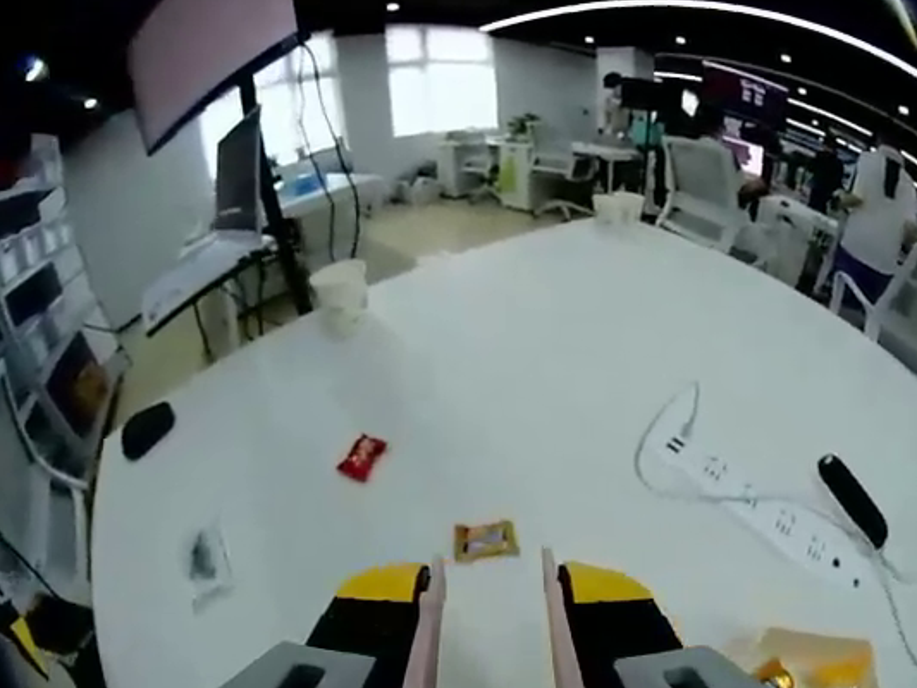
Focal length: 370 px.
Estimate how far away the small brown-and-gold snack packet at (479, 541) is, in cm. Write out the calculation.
Physical size ≈ 4.3 cm
Endpoints: (453, 544), (515, 537)
Size in the image = √((515 - 453)² + (544 - 537)²) = 62 px
Distance from the camera = focal length × physical size / size in the image = 370 × 4.3 / 62 = 25.7 cm
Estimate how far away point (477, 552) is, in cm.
23.2
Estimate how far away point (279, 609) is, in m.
0.20
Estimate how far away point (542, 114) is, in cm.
446.2
